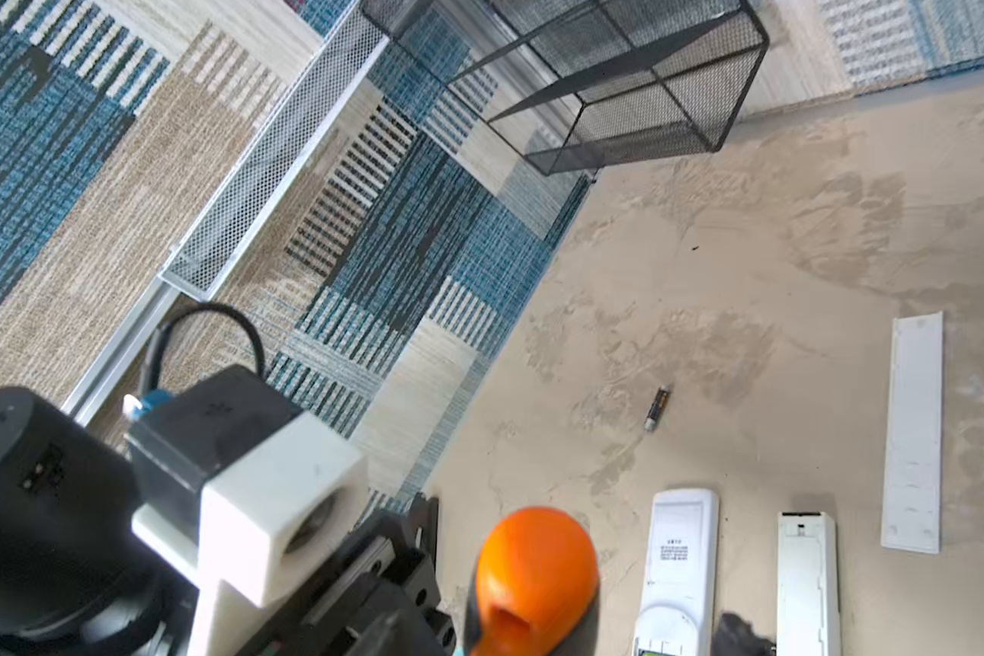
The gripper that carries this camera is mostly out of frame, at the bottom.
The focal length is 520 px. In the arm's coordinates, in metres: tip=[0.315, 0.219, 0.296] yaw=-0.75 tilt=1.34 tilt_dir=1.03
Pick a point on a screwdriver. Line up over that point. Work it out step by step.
Screwdriver: pixel (537, 578)
Going straight down, the gripper lands at: (551, 645)
Error right in the image ≈ 0.014 m, ignoring height (the point only appears left of the landing spot because of the viewpoint)
Error up in the image ≈ 0.003 m
Image right, in the arm's axes = (cos(yaw), sin(yaw)) = (cos(-0.75), sin(-0.75)) = (0.732, -0.682)
Image up, in the arm's axes = (-sin(yaw), cos(yaw)) = (0.682, 0.732)
Move = error right × image right + error up × image up = 0.014 × (0.732, -0.682) + 0.003 × (0.682, 0.732) = (0.012, -0.007) m
New position = tip + move = (0.315, 0.219) + (0.012, -0.007) = (0.327, 0.212) m
Distance to move = √(0.012² + (-0.007)²) = 0.014 m
Already lined up (within 0.02 m)? 0.014 < 0.02, so yes
